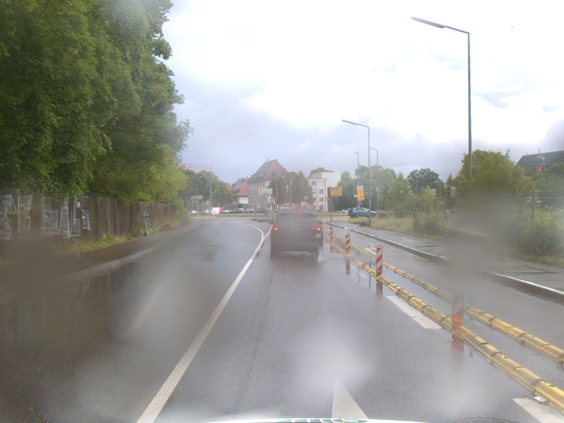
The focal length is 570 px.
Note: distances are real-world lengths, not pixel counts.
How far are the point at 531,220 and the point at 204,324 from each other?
1344cm

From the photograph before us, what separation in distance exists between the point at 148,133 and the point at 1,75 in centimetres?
1422

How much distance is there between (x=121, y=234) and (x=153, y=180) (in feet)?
11.9

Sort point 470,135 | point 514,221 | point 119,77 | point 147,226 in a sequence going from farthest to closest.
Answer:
1. point 147,226
2. point 470,135
3. point 514,221
4. point 119,77

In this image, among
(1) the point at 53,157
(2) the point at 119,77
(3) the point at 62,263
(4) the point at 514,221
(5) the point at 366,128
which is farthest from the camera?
(5) the point at 366,128

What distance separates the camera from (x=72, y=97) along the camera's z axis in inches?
454

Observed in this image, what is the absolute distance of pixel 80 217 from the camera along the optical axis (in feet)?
71.6

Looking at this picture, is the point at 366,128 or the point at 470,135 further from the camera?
the point at 366,128

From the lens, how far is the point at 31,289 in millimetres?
11481

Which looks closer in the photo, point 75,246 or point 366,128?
point 75,246

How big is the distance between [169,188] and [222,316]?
71.6 ft

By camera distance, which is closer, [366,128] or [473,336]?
[473,336]

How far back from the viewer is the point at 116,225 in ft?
94.9

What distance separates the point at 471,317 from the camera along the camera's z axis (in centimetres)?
741

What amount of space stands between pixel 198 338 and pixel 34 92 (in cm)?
565

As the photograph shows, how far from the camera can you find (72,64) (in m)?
10.0

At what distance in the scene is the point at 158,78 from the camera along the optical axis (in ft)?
70.0

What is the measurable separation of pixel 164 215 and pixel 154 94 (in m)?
29.2

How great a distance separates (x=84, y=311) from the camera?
22.4 m

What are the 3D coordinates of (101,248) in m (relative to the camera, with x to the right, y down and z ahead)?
(-7.18, 1.41, 22.77)

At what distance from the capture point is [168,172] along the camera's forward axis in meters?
29.9

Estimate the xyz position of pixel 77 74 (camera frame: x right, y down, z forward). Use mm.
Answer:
(-3891, -2482, 10867)

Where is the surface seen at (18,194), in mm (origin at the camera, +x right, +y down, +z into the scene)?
(-7588, -476, 16515)
